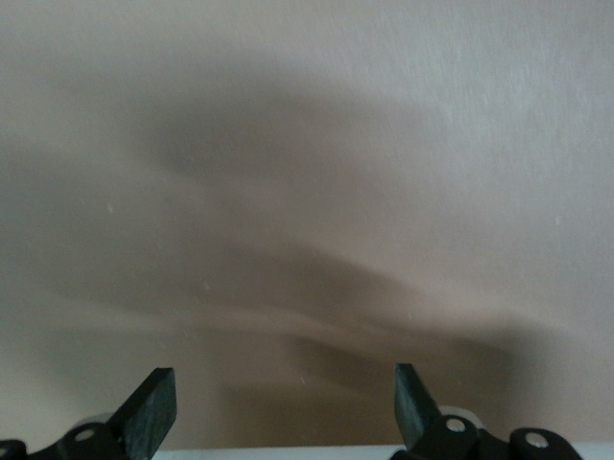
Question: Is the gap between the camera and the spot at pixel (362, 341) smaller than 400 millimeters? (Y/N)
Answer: Y

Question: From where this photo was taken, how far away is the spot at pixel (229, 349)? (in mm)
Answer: 216

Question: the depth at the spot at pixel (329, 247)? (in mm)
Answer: 186

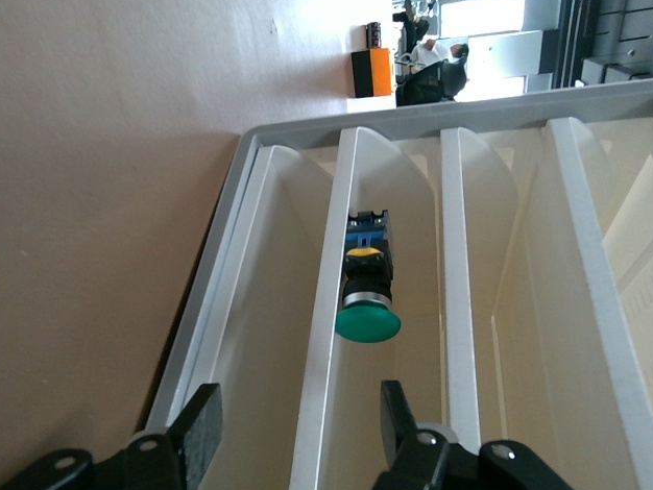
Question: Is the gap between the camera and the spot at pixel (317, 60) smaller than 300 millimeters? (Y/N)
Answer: N

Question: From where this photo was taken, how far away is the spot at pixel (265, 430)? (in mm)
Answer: 264

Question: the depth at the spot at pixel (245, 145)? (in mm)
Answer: 300

